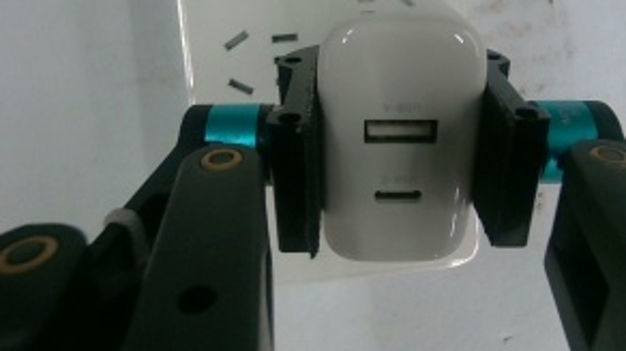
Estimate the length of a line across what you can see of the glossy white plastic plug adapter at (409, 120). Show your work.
Actual size ≈ 3.0 cm
Edge pixels: (324, 120), (477, 120)
Apparent size = 477 − 324 = 153 px
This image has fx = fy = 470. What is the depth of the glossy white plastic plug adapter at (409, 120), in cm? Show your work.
Depth = focal length × actual size ÷ apparent size = 470 × 3.0 ÷ 153 = 9.2 cm
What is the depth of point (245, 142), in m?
0.083
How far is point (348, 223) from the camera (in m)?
0.099
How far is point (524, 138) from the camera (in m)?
0.078
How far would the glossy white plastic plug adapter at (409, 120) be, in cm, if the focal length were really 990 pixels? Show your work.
Depth = focal length × actual size ÷ apparent size = 990 × 3.0 ÷ 153 = 19.4 cm
